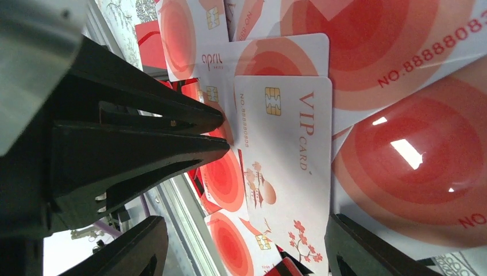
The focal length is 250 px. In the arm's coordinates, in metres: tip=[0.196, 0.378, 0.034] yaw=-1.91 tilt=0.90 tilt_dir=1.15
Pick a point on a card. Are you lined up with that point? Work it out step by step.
Card: at (285, 103)
Spot straight below the gripper: (295, 202)
Gap right in the picture ≈ -0.008 m
Gap up in the picture ≈ 0.044 m
Picture right, in the arm's axes = (cos(yaw), sin(yaw)) = (cos(-1.91), sin(-1.91)) = (-0.333, -0.943)
Picture up, in the arm's axes = (-sin(yaw), cos(yaw)) = (0.943, -0.333)
Move = gap right × picture right + gap up × picture up = -0.008 × (-0.333, -0.943) + 0.044 × (0.943, -0.333) = (0.044, -0.007) m
Target = tip + move = (0.196, 0.378) + (0.044, -0.007) = (0.240, 0.371) m
Length of the move = √(0.044² + (-0.007)²) = 0.045 m
Lined up (within 0.02 m)? 0.045 ≥ 0.02, so no
